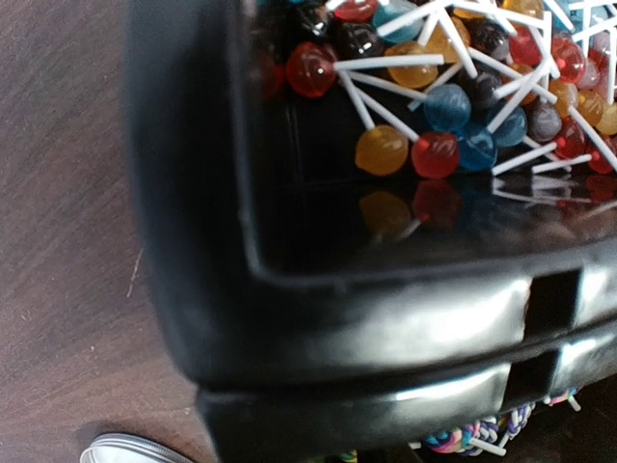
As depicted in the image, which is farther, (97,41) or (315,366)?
(97,41)

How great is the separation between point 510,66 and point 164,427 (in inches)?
7.90

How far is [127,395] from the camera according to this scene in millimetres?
120

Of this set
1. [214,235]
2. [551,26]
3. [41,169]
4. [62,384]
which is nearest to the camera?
[214,235]

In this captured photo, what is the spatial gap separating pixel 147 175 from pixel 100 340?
130 millimetres

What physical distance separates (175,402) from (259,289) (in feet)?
0.432

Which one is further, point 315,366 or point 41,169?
point 41,169

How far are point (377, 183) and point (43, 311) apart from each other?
0.493ft

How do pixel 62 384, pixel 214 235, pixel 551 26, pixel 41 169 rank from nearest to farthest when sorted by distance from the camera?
pixel 214 235 < pixel 551 26 < pixel 41 169 < pixel 62 384

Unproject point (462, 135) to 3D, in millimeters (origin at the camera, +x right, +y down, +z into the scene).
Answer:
(42, -31, 85)

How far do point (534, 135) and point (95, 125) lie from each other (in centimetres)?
15.0

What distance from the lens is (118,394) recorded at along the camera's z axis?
120mm

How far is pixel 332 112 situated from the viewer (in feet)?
0.300

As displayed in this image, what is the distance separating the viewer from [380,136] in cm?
8.5

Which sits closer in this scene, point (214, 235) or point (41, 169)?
point (214, 235)

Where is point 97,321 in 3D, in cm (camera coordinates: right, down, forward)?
(-9.0, 3.3, 11.0)

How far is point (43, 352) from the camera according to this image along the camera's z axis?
0.114m

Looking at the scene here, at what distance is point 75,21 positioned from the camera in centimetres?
8.1

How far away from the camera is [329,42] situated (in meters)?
0.078

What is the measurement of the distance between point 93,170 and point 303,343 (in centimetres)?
11.2

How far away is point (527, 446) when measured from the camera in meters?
0.117

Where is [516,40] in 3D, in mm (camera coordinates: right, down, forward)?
(62, -62, 75)

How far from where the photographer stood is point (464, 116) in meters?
0.081
